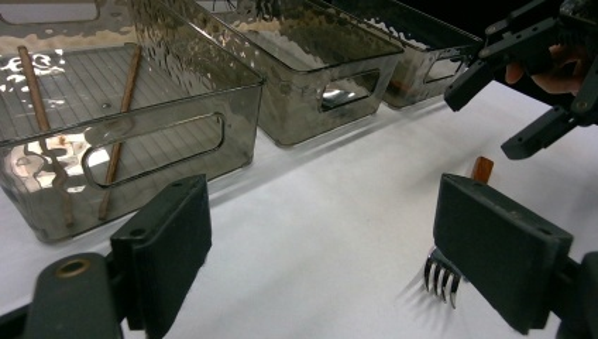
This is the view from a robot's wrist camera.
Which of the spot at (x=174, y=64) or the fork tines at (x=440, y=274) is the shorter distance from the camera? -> the fork tines at (x=440, y=274)
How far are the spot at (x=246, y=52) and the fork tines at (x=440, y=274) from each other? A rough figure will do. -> about 0.23 m
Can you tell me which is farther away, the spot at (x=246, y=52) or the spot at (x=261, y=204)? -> the spot at (x=246, y=52)
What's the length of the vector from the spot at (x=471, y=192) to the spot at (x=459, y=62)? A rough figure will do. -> about 0.39 m
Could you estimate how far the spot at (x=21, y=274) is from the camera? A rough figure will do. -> about 0.16 m
